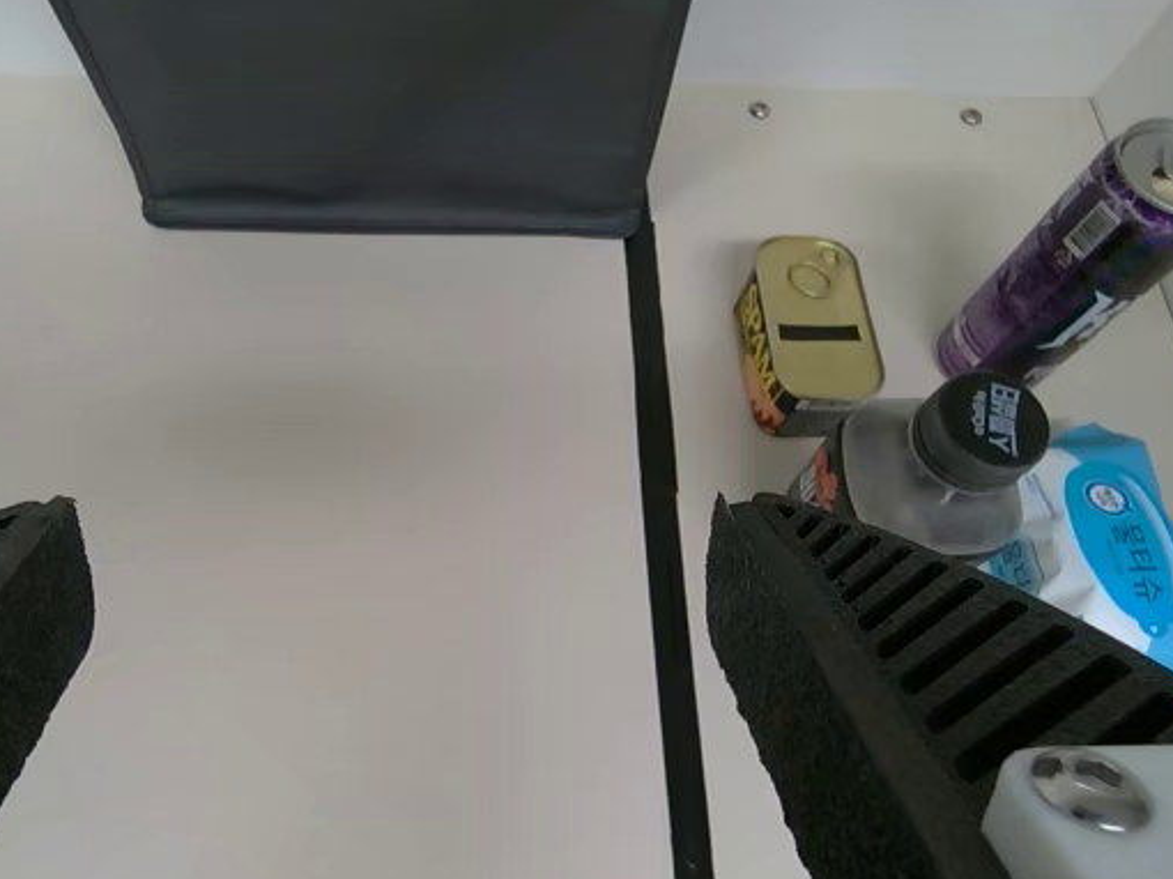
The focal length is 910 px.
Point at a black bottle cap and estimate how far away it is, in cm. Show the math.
Position in the image: (980, 431)
Edges: (941, 387), (1021, 476)
Apparent span = sqrt((1021 - 941)^2 + (476 - 387)^2) = 120 px
Physical span: about 3.9 cm
Depth = focal length * physical span / apparent span = 910 * 3.9 / 120 = 29.6 cm
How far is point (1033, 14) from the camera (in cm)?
54.7
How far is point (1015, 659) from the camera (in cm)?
7.9
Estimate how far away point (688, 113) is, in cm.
59.0
